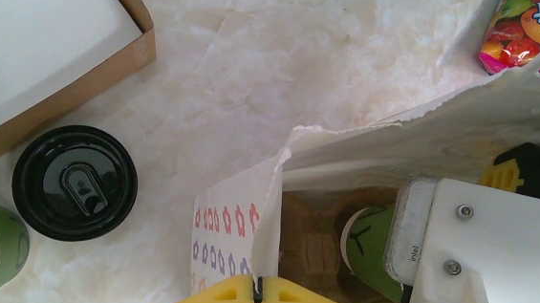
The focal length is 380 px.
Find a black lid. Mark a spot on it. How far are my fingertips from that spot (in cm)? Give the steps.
Where the fingertips would meet: pixel (258, 297), depth: about 9.4 cm
Black lid: pixel (74, 184), depth: about 30.4 cm
Forward = object depth - fingertip depth = 30.4 - 9.4 = 21.0 cm
Right of the fingertips: about -14.8 cm
Down from the fingertips: about -1.4 cm
Straight-line distance = sqrt(forward^2 + right^2 + down^2) = sqrt(21.0^2 + (-14.8)^2 + (-1.4)^2) = 25.7 cm
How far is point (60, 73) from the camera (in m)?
0.312
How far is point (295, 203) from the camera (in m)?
0.326
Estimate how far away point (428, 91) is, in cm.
42.2
